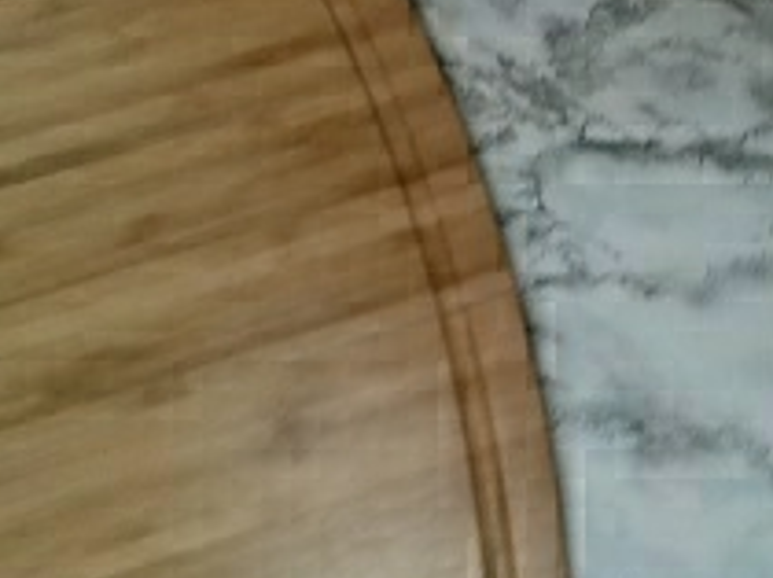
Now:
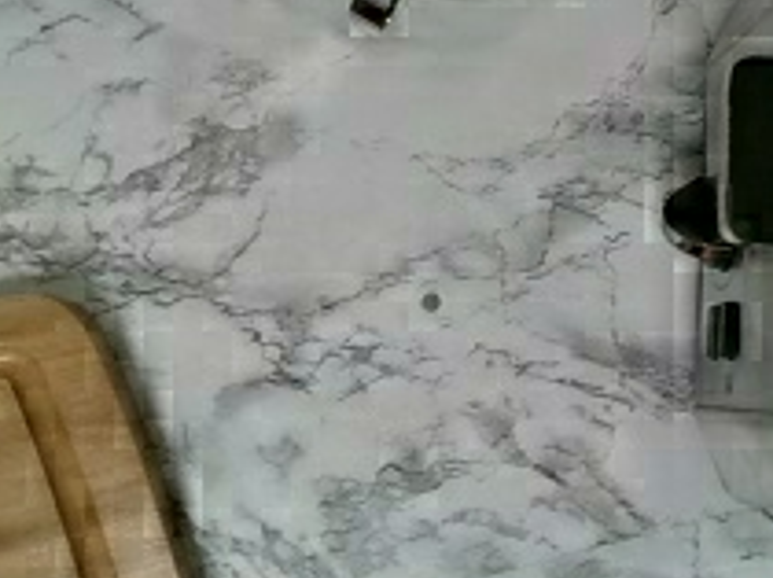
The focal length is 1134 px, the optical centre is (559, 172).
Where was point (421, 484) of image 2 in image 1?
[628, 19]
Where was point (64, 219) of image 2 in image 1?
out of view
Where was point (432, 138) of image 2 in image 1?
out of view
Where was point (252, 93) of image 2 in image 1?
out of view
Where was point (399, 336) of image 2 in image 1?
out of view
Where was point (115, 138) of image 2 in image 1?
out of view
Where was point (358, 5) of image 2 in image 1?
out of view
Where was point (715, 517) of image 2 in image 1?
out of view
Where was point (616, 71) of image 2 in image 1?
out of view
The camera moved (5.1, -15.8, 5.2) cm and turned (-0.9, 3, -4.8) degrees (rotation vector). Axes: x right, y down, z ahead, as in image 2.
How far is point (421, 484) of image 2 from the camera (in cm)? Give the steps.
Match in image 1: (628, 19)
Lens distortion: small
With the camera's turn undone = (628, 19) rotated by (0.9, -3, 4.8) degrees = (582, 5)
Shift in y = 5 - 484 = -479 px
Pixels from centre = 5 - 172 = -167 px
Depth = (focal length · move down - pixels from centre · move ahead) / shift = (1134 · (-15.8) - (-167) · 5.2) / (-479) = (-17917.2 - (-868.4)) / (-479) = -17048.8 / (-479) = 35.6 cm
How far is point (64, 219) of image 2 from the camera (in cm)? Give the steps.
Match in image 1: out of view, so can't triangulate
Depth by eye ≈ 35.4 cm
